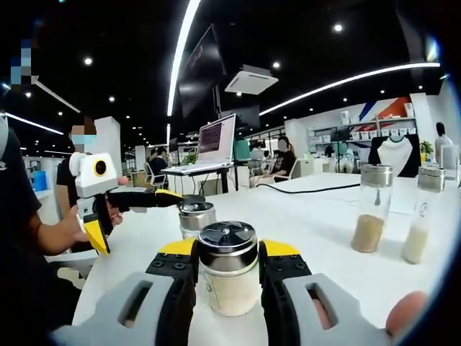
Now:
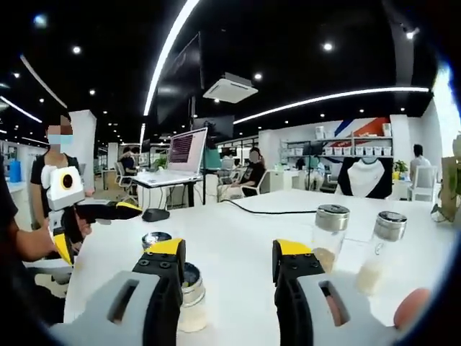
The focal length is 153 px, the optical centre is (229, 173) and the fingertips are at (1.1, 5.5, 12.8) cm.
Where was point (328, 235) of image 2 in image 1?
[373, 202]
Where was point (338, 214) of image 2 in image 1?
[382, 167]
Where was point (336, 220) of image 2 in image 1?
[382, 174]
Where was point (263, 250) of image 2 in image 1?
[303, 226]
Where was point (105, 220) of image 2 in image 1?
[140, 208]
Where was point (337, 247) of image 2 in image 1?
[384, 211]
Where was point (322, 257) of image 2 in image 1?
[368, 225]
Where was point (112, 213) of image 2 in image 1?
[148, 201]
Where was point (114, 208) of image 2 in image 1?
[152, 195]
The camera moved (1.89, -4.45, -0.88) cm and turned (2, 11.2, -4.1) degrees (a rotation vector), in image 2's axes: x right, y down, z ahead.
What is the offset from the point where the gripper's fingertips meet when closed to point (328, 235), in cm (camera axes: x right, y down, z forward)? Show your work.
In image 1: (373, 202)
Lens distortion: too large to triangulate
Depth: about 16.2 cm
Right of the camera: about 13.6 cm
Down from the camera: about 8.5 cm
From the fingertips = (right, down, depth) - fingertips = (13.6, 8.5, 16.2) - (1.1, 5.5, 12.8) = (12.5, 3.0, 3.4) cm
Would closing now pinch that exact spot? no
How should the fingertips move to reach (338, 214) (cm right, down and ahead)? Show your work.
In image 1: (382, 167)
Lens distortion: too large to triangulate
Depth: about 15.7 cm
Right of the camera: about 14.3 cm
Down from the camera: about 5.4 cm
From the fingertips = (right, down, depth) - fingertips = (14.3, 5.4, 15.7) - (1.1, 5.5, 12.8) = (13.2, -0.1, 2.9) cm
Would closing now pinch that exact spot? no
